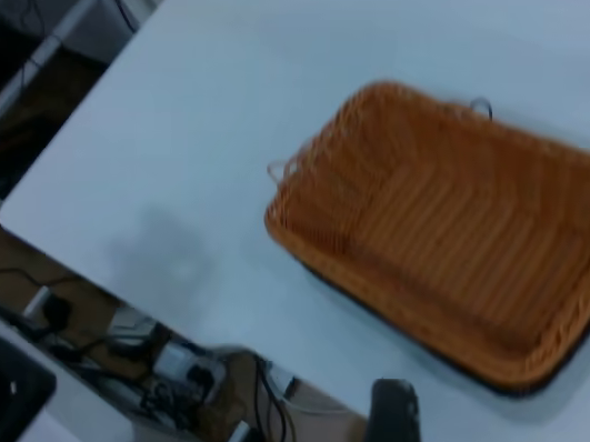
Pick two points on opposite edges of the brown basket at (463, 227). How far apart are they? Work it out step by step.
Real size ≈ 19.7 cm
Edge pixels: (394, 325), (516, 129)
Size in pixels = √((516 − 394)² + (325 − 129)²) = 231 px
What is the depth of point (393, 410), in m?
0.11
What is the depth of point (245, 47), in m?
0.88
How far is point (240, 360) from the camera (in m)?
1.63
